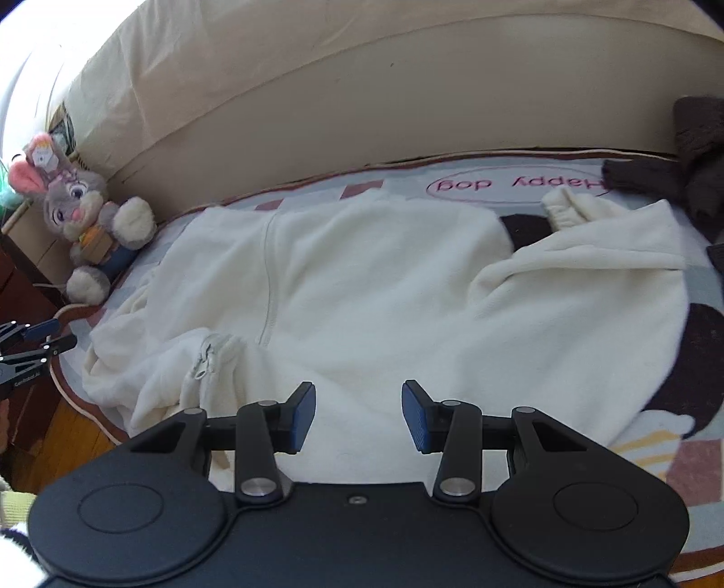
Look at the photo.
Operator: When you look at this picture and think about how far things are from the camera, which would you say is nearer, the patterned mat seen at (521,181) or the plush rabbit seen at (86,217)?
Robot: patterned mat
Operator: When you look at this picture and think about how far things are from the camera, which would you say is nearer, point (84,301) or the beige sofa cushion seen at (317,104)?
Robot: beige sofa cushion seen at (317,104)
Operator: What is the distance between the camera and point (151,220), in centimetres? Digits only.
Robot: 69.7
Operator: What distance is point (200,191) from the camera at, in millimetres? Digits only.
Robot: 716
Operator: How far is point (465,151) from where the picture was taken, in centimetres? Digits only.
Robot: 47.2
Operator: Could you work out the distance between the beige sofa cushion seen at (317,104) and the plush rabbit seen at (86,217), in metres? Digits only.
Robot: 0.619
